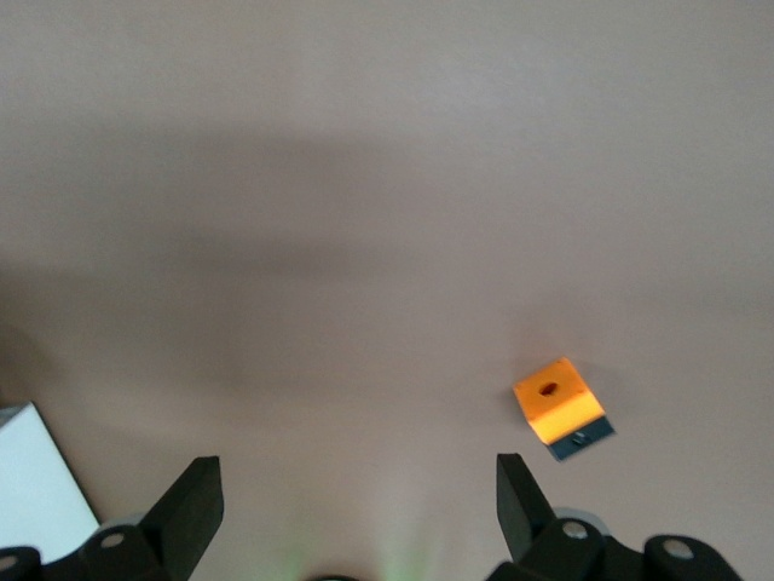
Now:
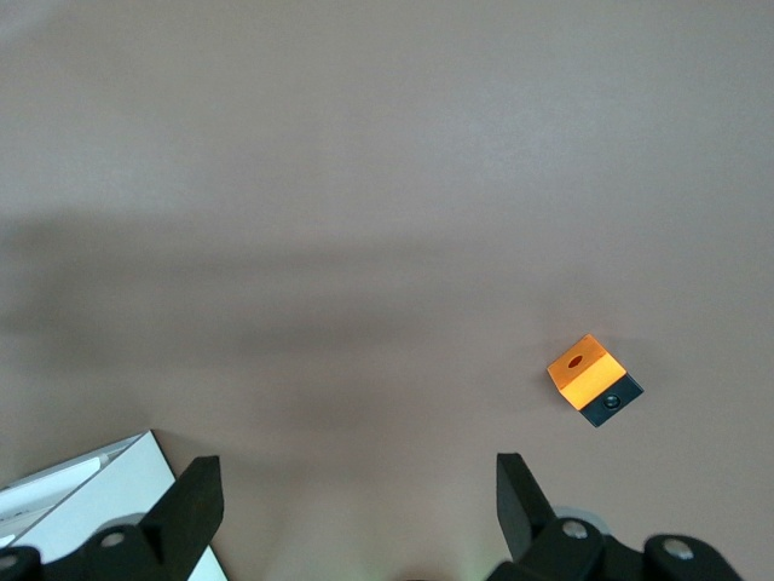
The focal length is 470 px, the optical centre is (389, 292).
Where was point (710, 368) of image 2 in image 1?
[675, 405]
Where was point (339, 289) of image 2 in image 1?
[292, 271]
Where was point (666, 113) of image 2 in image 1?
[706, 130]
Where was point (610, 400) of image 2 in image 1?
[579, 437]
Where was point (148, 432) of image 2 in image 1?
[29, 404]
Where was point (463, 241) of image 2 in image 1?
[450, 237]
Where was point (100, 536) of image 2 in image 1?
on the gripper
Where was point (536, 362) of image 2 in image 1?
[503, 378]
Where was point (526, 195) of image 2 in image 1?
[532, 196]
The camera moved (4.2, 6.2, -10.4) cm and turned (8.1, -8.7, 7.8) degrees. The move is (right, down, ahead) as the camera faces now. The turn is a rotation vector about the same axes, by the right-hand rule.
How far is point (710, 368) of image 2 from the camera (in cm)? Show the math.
In image 1: (675, 405)
Lens distortion: small
With the camera's turn undone = (675, 405) rotated by (-8.1, 8.7, -7.8) degrees = (820, 444)
Parallax in x = 820 - 710 = 110 px
Pixels from centre = 820 - 389 = 431 px
Depth = (focal length * move right - pixels from centre * move ahead) / parallax = (470 * 4.2 - 431 * (-10.4)) / 110 = (1974 - (-4482.4)) / 110 = 6456.4 / 110 = 58.7 cm
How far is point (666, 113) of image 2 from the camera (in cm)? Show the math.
In image 1: (706, 130)
Lens distortion: small
With the camera's turn undone = (706, 130) rotated by (-8.1, 8.7, -7.8) degrees = (780, 138)
Parallax in x = 780 - 666 = 114 px
Pixels from centre = 780 - 389 = 391 px
Depth = (focal length * move right - pixels from centre * move ahead) / parallax = (470 * 4.2 - 391 * (-10.4)) / 114 = (1974 - (-4066.4)) / 114 = 6040.4 / 114 = 53.0 cm
